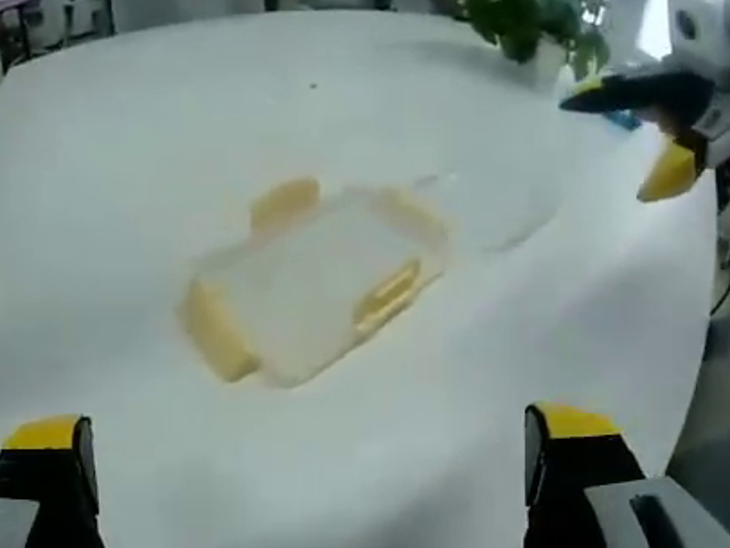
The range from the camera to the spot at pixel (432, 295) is 269 mm.
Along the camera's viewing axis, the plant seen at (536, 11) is 593 mm out.
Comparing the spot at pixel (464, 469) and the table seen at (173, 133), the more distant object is the table seen at (173, 133).
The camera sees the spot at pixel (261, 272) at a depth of 254 mm.
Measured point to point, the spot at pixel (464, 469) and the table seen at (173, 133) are 408 mm apart.
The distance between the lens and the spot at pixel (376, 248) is 289 mm.
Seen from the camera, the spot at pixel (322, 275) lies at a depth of 262 mm.
